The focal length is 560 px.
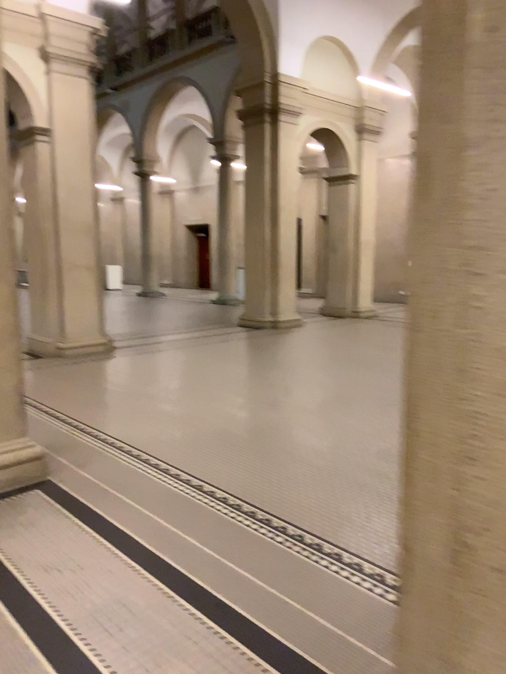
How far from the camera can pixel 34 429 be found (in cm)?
468

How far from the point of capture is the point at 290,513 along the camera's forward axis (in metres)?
3.22

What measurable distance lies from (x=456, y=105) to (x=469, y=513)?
1.85 ft

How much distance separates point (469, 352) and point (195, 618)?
81.0 inches

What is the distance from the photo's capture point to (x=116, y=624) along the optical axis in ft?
7.42

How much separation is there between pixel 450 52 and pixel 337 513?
2793 mm

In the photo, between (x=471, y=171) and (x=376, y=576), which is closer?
(x=471, y=171)

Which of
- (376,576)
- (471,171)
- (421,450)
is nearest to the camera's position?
(471,171)

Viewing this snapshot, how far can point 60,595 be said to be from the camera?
96.7 inches

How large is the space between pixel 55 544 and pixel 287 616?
1.30 meters

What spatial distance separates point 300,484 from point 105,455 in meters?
1.49

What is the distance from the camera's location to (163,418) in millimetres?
4906

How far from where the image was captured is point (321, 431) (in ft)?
15.0

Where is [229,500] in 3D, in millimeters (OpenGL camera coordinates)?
(-150, -1003, -3396)

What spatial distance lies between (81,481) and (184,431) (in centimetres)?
109

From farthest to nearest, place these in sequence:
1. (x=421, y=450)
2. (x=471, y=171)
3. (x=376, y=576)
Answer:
1. (x=376, y=576)
2. (x=421, y=450)
3. (x=471, y=171)

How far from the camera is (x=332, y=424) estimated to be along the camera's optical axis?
187 inches

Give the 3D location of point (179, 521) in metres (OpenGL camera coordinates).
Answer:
(-0.42, -1.05, -3.14)

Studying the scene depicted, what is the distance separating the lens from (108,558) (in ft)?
9.04

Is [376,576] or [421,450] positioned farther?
[376,576]

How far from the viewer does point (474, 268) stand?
0.64 metres

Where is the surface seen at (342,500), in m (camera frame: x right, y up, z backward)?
(0.53, -0.99, -3.37)
